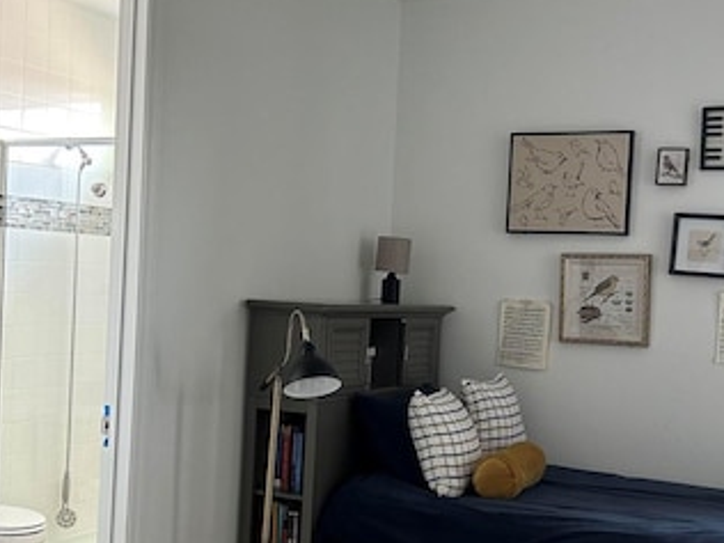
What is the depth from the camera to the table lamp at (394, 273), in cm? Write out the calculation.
Edges: (394, 236), (389, 304)
Actual span across the view ~ 27.5 cm
Apparent span = sqrt((394 - 389)**2 + (304 - 236)**2) = 68 px
Focal length ~ 1100 px
Depth = focal length * actual span / apparent span = 1100 * 27.5 / 68 = 444.9 cm
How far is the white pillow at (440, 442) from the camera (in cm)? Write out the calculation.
Edges: (430, 392), (462, 496)
Actual span across the view ~ 37.2 cm
Apparent span = sqrt((462 - 430)**2 + (496 - 392)**2) = 109 px
Depth = focal length * actual span / apparent span = 1100 * 37.2 / 109 = 375.4 cm
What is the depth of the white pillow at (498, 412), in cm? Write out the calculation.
Edges: (485, 379), (504, 447)
Actual span across the view ~ 27.2 cm
Apparent span = sqrt((504 - 485)**2 + (447 - 379)**2) = 71 px
Depth = focal length * actual span / apparent span = 1100 * 27.2 / 71 = 421.4 cm
